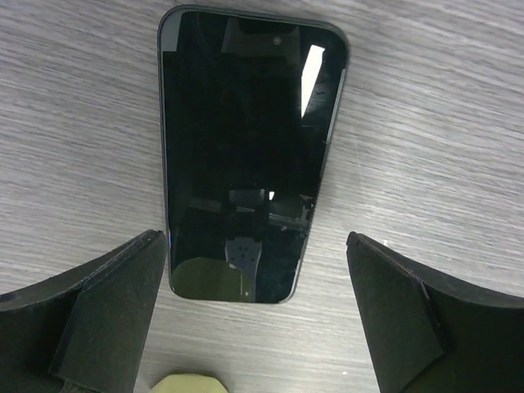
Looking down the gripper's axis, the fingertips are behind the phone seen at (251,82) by 4 cm.
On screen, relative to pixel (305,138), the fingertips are lower.
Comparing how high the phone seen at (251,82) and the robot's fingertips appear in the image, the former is higher.
